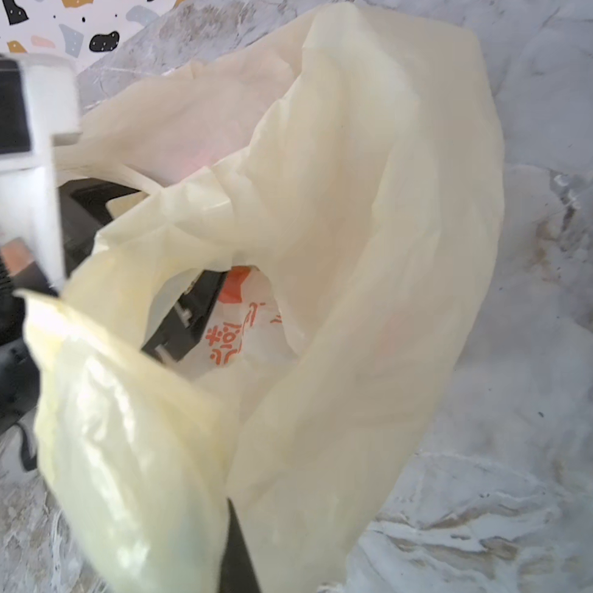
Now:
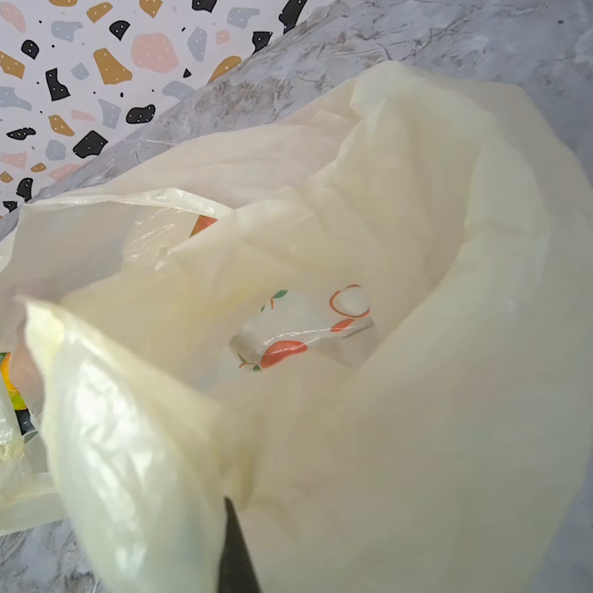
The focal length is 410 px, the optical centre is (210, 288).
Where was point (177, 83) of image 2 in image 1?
[141, 7]
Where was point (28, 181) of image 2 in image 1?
out of view
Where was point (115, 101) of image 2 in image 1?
[77, 27]
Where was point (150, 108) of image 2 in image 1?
[114, 35]
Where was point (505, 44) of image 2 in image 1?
out of view
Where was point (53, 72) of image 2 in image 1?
out of view
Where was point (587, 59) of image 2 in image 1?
out of view
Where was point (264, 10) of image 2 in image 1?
out of view
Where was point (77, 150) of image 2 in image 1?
hidden
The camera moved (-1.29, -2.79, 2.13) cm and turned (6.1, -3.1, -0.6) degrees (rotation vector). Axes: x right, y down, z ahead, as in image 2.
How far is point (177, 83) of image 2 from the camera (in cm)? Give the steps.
Same point in image 1: (141, 7)
Lens distortion: small, but non-square pixels can throw off triangulation
Depth by eye ≈ 58.0 cm
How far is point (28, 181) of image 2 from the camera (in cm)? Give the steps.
Same point in image 1: out of view, so can't triangulate
Depth by eye ≈ 69.6 cm
